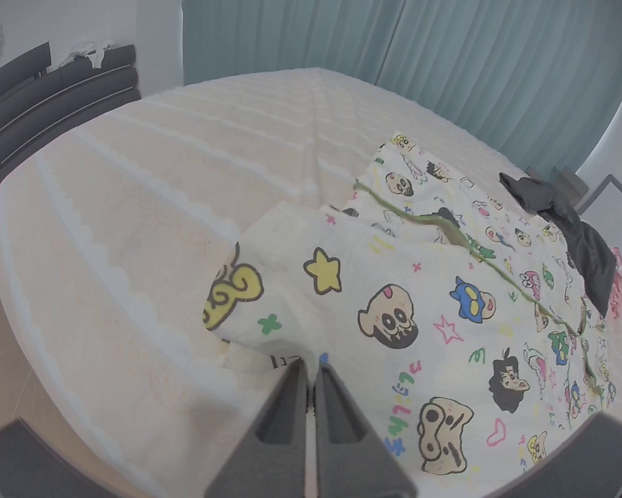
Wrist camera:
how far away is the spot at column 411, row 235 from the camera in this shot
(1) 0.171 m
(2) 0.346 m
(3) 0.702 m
(1)

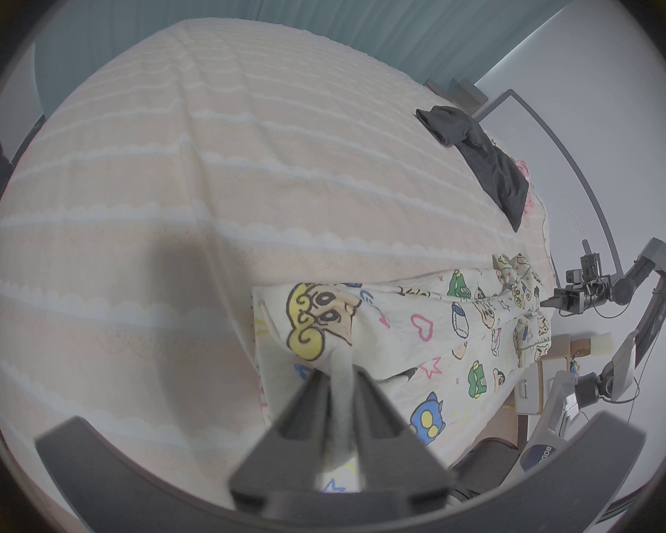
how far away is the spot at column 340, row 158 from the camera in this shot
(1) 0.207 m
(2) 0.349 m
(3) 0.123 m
(1)

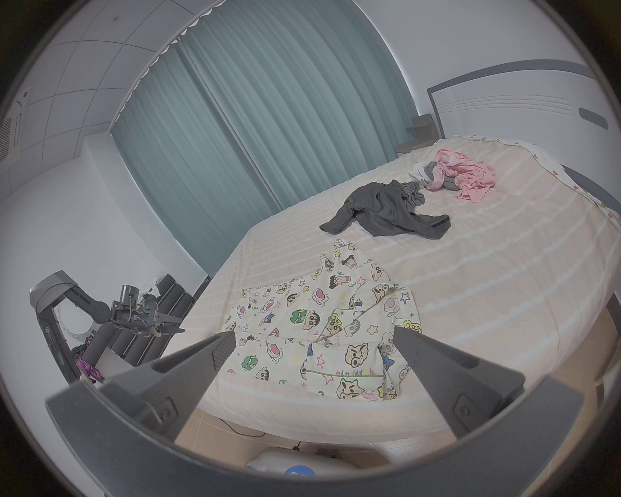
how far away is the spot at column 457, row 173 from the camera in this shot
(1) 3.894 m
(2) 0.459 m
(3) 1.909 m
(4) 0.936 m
(2)

